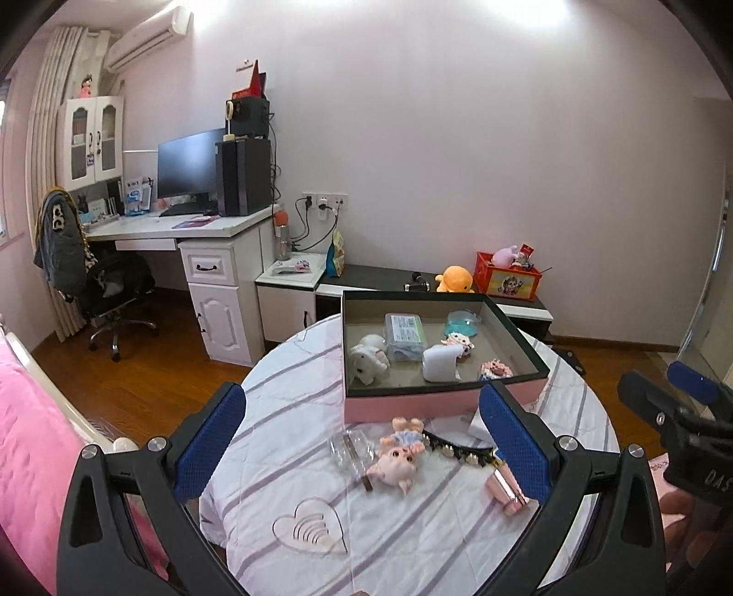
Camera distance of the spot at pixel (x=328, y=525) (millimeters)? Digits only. 199
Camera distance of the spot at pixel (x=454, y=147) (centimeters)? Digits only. 122.2
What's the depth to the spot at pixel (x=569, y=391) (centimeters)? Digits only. 34.9
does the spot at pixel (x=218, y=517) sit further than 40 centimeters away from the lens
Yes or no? No
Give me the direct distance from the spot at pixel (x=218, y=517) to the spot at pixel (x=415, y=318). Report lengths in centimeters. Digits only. 40.6
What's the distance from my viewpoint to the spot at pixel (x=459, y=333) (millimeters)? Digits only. 461
